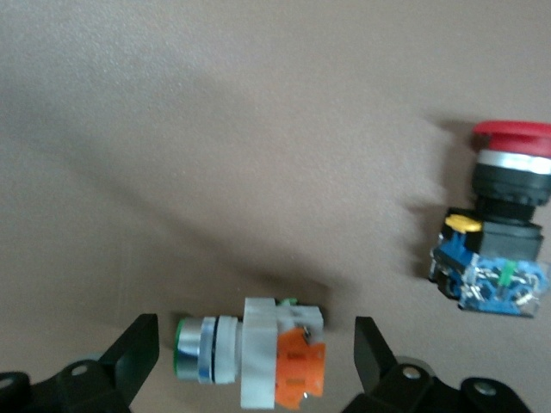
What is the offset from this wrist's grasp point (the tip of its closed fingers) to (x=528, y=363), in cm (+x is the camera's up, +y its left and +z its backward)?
(-1.7, -13.9, -0.6)

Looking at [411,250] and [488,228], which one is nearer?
[488,228]

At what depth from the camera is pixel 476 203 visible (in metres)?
0.143

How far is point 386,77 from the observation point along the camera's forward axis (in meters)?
0.143

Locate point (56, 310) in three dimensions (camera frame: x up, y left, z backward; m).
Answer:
(-0.046, 0.102, -0.152)

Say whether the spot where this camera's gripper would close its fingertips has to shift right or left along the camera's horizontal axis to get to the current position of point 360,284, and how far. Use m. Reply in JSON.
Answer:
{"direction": "right", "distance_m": 0.049}

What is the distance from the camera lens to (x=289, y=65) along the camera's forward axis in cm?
14.0

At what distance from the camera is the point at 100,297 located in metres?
0.153

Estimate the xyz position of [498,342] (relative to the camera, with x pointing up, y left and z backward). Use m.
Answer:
(-0.067, -0.111, -0.168)

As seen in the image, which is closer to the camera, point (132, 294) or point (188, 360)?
point (188, 360)

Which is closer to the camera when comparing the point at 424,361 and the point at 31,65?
the point at 31,65

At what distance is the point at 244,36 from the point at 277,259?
9.7 cm

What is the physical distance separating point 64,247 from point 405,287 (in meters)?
0.159

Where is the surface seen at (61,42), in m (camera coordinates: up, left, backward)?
(0.068, 0.088, -0.134)

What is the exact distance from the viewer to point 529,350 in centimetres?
16.9

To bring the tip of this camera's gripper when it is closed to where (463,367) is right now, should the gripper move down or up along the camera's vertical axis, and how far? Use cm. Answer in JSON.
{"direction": "down", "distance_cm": 1.8}

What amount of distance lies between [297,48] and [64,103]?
0.100 metres

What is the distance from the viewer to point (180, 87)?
140 mm

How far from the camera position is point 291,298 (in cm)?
15.8

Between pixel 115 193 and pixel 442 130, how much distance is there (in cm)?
14.7

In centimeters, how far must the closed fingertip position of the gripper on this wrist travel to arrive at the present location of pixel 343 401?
5.6

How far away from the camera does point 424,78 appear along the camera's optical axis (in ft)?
0.472

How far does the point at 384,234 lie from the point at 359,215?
15mm

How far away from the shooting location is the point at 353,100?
144 millimetres

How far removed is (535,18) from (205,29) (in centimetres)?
14.0
